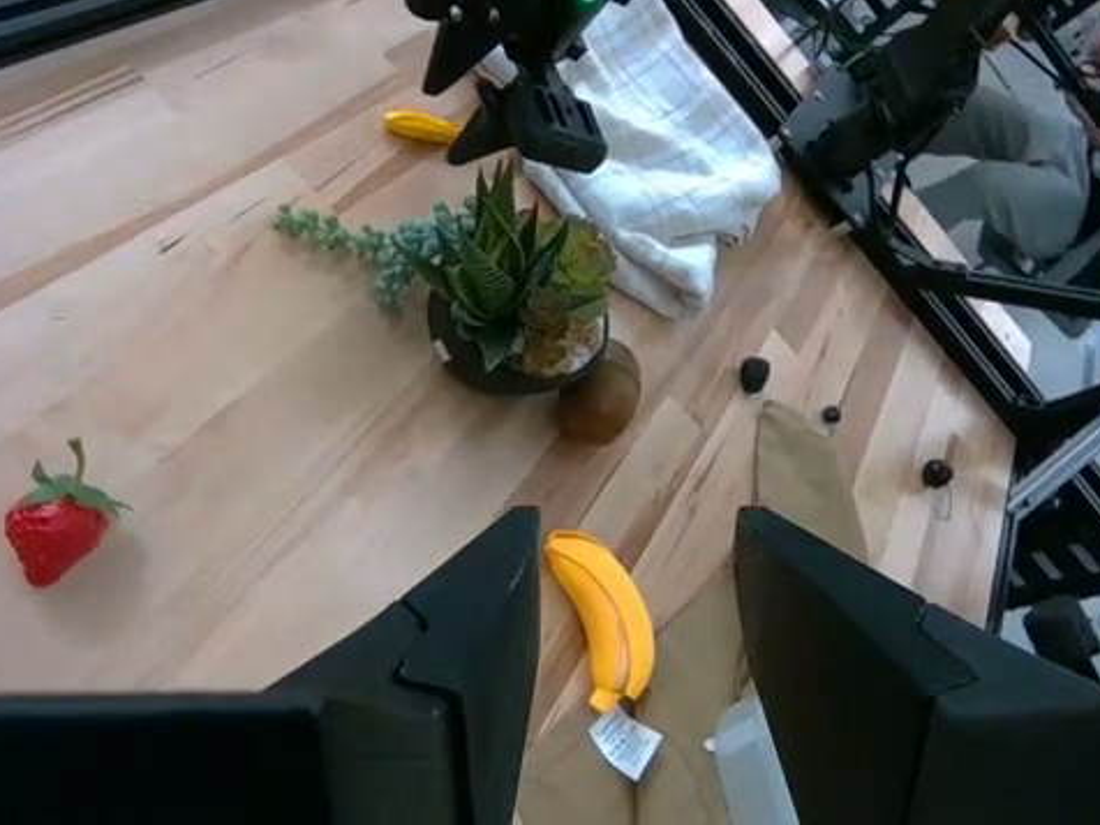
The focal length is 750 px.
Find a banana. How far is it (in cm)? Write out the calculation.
Position in the image: (595, 581)
Endpoints: (583, 535), (632, 699)
Size in the image = √((632 − 583)² + (699 − 535)²) = 171 px
Actual size ≈ 8.9 cm
Depth = focal length × actual size / size in the image = 750 × 8.9 / 171 = 39.0 cm
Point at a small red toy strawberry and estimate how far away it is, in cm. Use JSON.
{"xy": [56, 523], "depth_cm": 27.8}
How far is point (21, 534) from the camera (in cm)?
27.5
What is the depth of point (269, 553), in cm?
33.9
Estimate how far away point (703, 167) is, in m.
0.593
